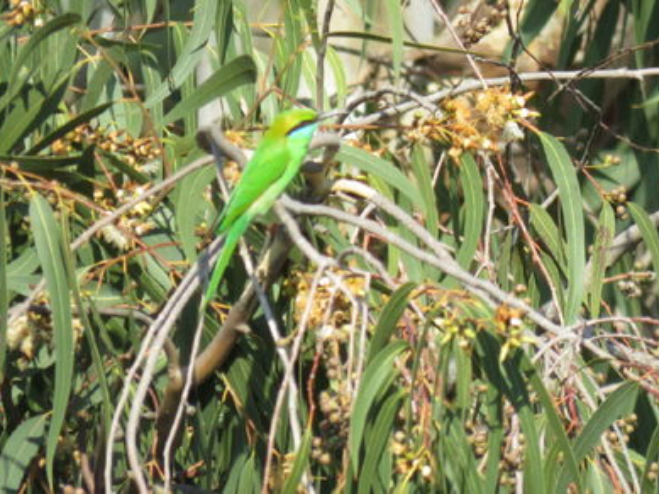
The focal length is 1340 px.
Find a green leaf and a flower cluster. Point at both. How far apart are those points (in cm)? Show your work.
Green leaf: at (570, 220), depth ≈ 103.8 cm
Flower cluster: at (476, 120), depth ≈ 104.0 cm
Difference across the image ≈ 10.6 cm
Depth difference = 104.0 − 103.8 = 0.2 cm
Distance = √(difference across the image² + depth difference²) = √(10.6² + 0.2²) = 10.6 cm
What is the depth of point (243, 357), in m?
1.052
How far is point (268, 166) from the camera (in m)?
0.990
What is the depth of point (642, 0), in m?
1.379
